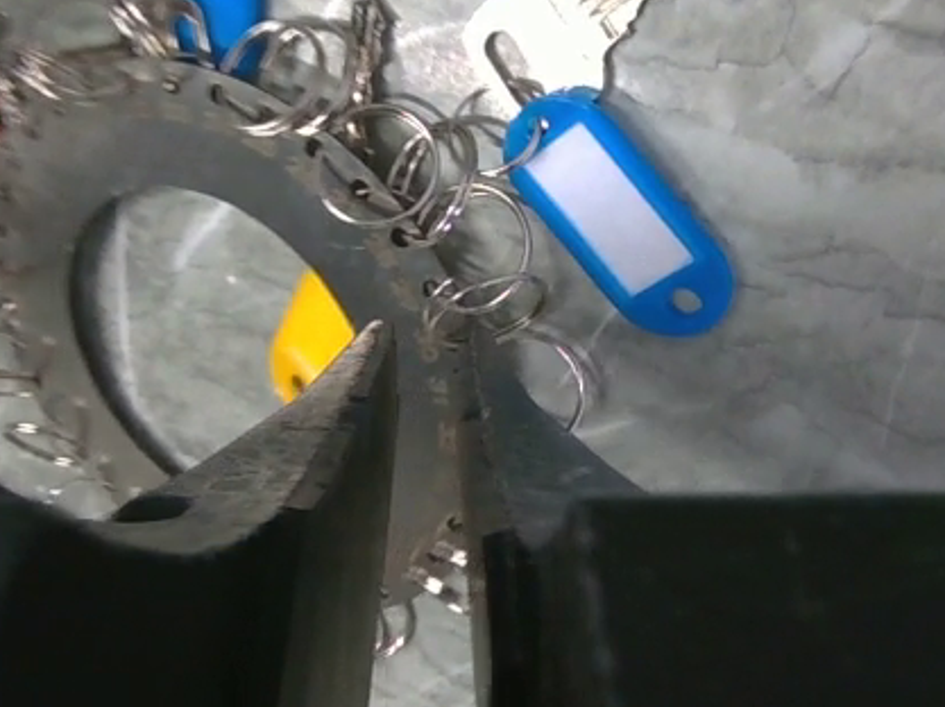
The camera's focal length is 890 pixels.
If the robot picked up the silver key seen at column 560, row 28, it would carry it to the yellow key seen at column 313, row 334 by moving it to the left in the frame.
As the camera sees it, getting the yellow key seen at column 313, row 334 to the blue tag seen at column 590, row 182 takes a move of 5 centimetres right, 3 centimetres up and 4 centimetres back.
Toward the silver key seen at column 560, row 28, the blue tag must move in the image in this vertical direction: up.
